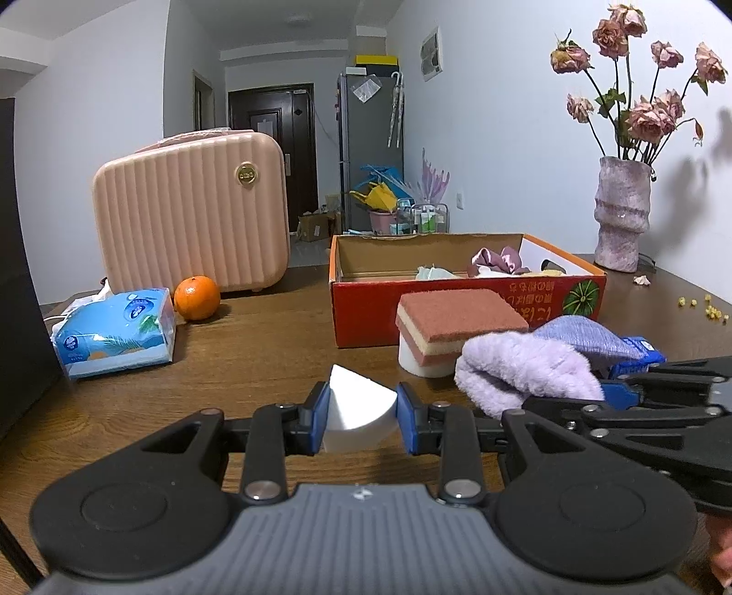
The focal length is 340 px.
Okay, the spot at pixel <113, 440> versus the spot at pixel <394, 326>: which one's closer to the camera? The spot at pixel <113, 440>
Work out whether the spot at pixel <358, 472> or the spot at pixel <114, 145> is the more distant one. The spot at pixel <114, 145>
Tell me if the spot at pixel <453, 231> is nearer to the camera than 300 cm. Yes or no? Yes
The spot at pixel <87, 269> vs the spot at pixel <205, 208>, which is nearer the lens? The spot at pixel <205, 208>
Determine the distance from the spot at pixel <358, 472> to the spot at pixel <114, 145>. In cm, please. 295.5 cm
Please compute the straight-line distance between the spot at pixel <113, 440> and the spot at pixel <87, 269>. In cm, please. 303.7 cm
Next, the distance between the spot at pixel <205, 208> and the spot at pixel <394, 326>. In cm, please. 30.3 cm
